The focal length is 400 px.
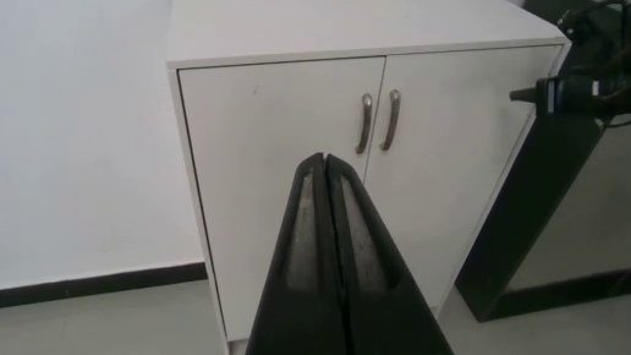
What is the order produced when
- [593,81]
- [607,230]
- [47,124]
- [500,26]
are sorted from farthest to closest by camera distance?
[607,230] > [47,124] > [500,26] > [593,81]

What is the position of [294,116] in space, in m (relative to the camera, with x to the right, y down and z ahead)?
(-0.027, -0.075, 0.495)

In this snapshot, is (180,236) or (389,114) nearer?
(389,114)

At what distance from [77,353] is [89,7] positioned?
78.9 cm

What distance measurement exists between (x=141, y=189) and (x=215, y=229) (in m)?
0.37

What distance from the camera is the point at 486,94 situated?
56.7 cm

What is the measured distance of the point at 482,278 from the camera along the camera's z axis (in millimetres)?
1024

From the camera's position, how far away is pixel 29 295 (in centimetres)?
96.9

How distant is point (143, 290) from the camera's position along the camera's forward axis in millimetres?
1045

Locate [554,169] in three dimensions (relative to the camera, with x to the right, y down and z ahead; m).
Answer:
(0.447, -0.015, 0.774)

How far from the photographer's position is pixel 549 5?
0.75 metres

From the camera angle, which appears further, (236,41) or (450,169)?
(450,169)

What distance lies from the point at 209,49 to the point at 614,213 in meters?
0.90

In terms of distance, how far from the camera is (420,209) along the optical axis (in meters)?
0.70

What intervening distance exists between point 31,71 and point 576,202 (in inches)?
40.32

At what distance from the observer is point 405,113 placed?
549 mm

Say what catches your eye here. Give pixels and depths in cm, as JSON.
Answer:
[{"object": "cabinet", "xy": [366, 142], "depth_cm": 54.5}]

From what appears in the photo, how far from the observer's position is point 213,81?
43.1cm
